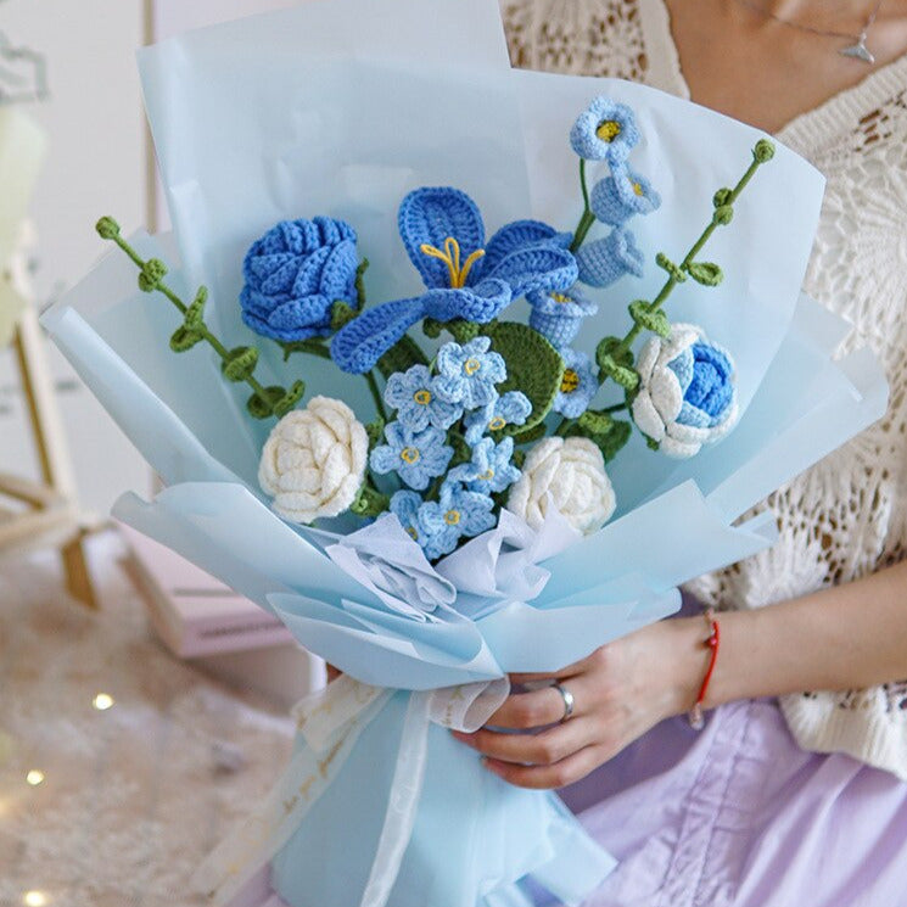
Prompt: What is the maximum extent of the red string bracelet near (709, 672)? Tell me briefly.
Response: It's about 6.0 centimetres long.

Prompt: What depth would a depth sensor at the camera report for the red string bracelet near (709, 672)? Tell me briefly.
Response: It's about 92.9 centimetres away.

